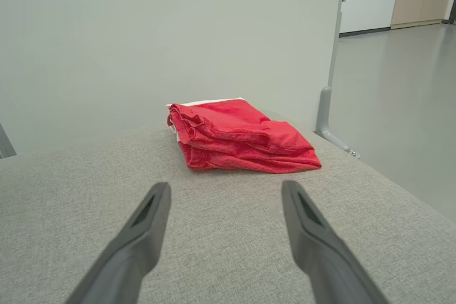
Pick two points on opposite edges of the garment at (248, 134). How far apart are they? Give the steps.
Actual span ≈ 15.5 cm
Edge pixels: (177, 132), (303, 137)
Apparent span = √((303 − 177)² + (137 − 132)²) = 126 px
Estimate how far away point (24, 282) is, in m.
0.215
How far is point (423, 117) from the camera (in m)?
1.700
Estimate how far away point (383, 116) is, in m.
1.773
